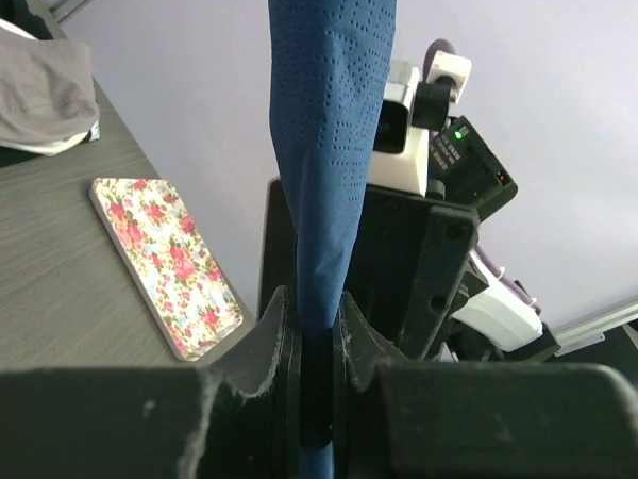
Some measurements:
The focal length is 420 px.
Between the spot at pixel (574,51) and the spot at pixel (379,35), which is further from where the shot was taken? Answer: The spot at pixel (574,51).
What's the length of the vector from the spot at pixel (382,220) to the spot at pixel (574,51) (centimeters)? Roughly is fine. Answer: 71cm.
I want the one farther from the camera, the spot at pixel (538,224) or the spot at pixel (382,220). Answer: The spot at pixel (538,224).
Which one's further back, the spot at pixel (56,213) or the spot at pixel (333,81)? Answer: The spot at pixel (56,213).
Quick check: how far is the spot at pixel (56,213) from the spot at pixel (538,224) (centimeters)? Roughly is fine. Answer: 79cm.
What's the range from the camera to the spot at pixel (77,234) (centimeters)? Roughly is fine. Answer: 53cm.
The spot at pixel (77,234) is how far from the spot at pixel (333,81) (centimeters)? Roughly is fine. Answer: 54cm.
